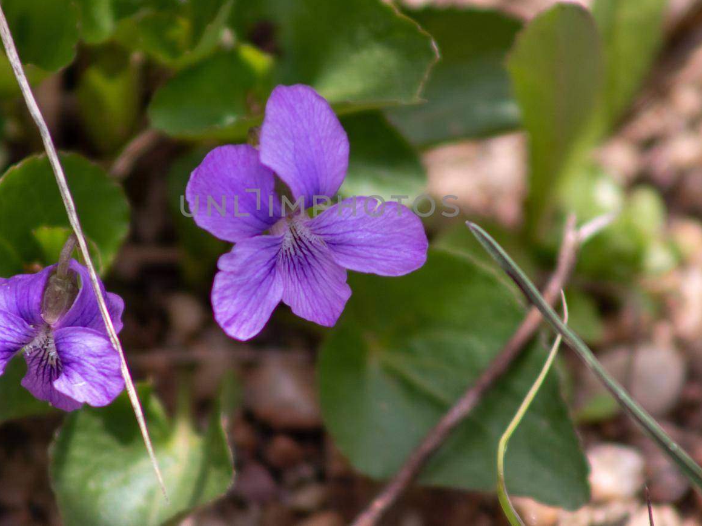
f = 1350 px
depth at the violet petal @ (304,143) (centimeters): 10.3
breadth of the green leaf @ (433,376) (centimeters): 2.1
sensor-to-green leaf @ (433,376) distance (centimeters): 12.5
